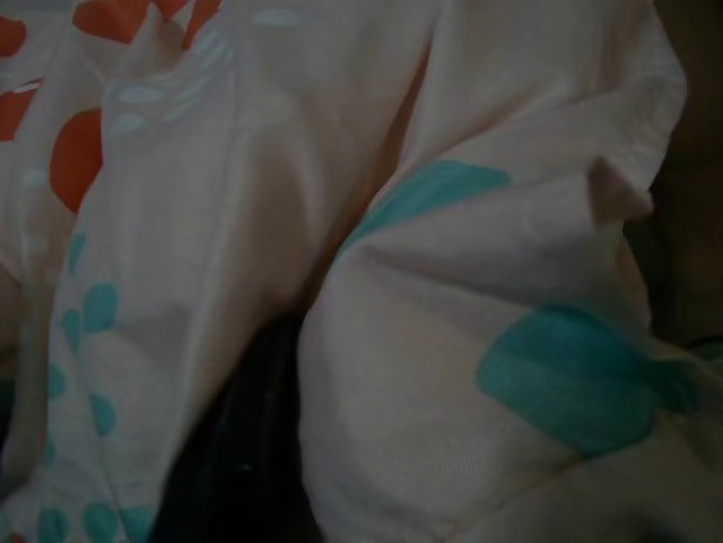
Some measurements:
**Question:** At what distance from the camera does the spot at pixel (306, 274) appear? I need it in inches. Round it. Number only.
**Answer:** 3

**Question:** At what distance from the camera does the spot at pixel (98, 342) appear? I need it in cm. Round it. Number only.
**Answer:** 9

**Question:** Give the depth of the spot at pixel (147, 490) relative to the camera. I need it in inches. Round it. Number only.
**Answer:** 3

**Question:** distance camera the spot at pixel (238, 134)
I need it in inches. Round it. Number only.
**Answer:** 3

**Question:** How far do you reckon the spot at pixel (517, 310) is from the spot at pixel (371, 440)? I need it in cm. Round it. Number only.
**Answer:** 3

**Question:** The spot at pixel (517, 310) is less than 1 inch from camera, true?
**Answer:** No.

